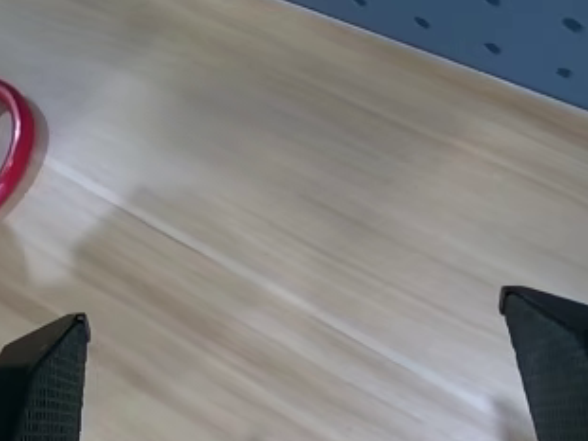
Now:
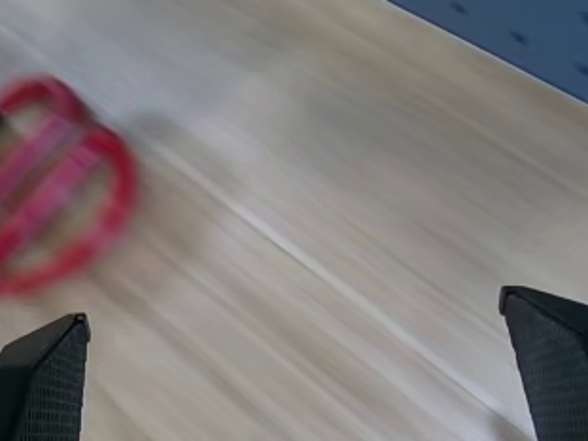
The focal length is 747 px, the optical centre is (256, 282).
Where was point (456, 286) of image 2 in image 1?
[341, 248]
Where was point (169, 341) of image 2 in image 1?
hidden
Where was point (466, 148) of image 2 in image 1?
[333, 115]
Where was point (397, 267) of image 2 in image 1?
[285, 239]
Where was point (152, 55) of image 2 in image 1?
[24, 70]
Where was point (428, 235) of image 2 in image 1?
[309, 203]
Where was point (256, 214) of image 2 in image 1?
[144, 209]
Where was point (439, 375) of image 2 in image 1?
[337, 335]
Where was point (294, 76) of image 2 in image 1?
[163, 70]
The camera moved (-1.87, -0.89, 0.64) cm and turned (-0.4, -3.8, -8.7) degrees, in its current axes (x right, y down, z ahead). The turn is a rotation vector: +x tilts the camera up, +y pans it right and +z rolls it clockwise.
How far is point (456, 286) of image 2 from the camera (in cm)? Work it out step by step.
Match in image 1: (341, 248)
Lens distortion: small
With the camera's turn undone = (341, 248) rotated by (0.4, 3.8, 8.7) degrees = (396, 260)
Parallax in x = 396 − 456 = -60 px
Pixels from centre = 396 − 256 = 140 px
Depth = (focal length × move right − pixels from centre × move ahead) ÷ parallax = (747 × (-1.87) − 140 × 0.64) ÷ (-60) = (-1396.89 − 89.6) ÷ (-60) = -1486.49 ÷ (-60) = 24.8 cm
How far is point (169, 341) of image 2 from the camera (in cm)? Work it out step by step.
Match in image 1: hidden, so can't triangulate
Depth ≈ 27.1 cm
